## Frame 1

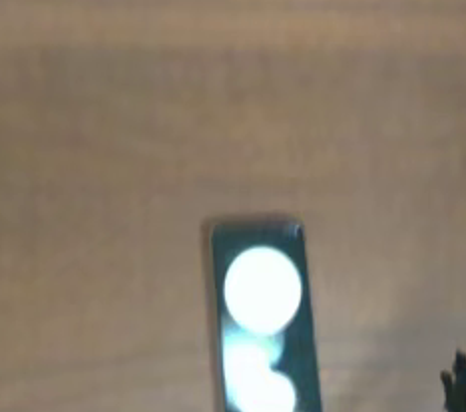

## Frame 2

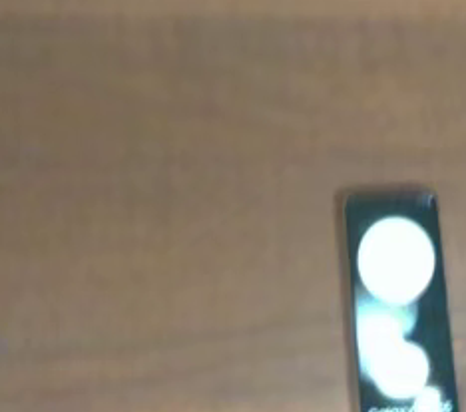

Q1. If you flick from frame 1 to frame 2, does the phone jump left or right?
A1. right

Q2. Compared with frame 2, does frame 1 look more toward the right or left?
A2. right

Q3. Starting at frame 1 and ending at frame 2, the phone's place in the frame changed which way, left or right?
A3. right

